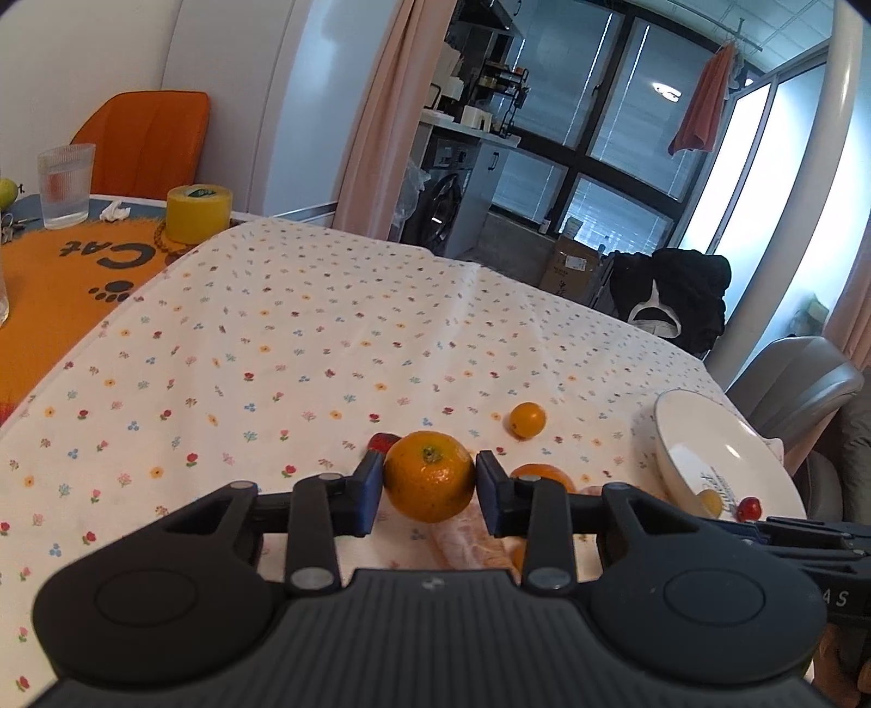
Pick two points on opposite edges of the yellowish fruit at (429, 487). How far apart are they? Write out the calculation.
Actual size ≈ 3.4 cm
Opposite edges: (429, 431), (429, 523)
Size in pixels = 523 - 431 = 92 px
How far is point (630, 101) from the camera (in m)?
2.046
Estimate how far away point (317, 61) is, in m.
0.715
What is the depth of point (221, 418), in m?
0.204
